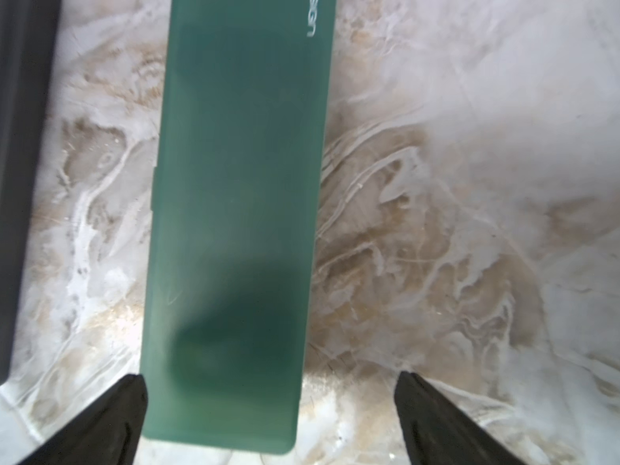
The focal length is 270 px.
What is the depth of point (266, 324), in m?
0.109
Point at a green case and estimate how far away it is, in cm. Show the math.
Position in the image: (237, 173)
Edges: (153, 213), (314, 227)
Size in the image = sqrt((314 - 153)^2 + (227 - 213)^2) = 162 px
Actual size ≈ 6.6 cm
Distance from the camera = focal length * actual size / size in the image = 270 * 6.6 / 162 = 11.0 cm
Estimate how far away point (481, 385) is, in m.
0.134
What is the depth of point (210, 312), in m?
0.110
